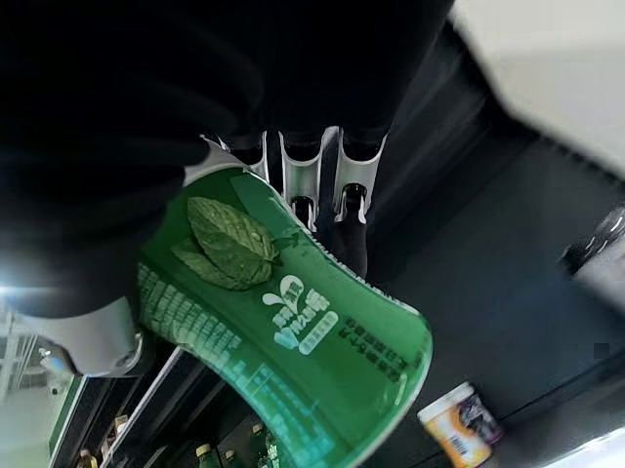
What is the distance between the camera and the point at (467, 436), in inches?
17.2 inches
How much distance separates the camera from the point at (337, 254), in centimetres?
12.6 centimetres
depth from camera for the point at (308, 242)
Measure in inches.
3.4 inches
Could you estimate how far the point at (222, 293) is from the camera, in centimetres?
8.0 centimetres
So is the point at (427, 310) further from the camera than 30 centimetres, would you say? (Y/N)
Y
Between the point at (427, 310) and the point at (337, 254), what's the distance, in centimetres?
57.7 centimetres
